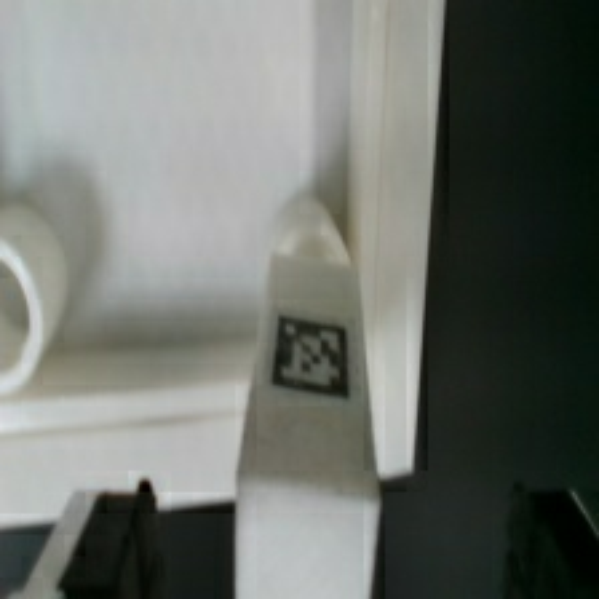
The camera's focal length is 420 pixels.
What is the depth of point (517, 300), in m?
0.21
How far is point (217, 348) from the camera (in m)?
0.18
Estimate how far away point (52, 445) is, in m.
0.16
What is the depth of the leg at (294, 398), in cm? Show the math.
Real span ~ 2.9 cm
Opposite edges: (250, 398), (367, 398)
Span in pixels = 367 - 250 = 117 px
Depth = focal length * real span / span in pixels = 420 * 2.9 / 117 = 10.4 cm
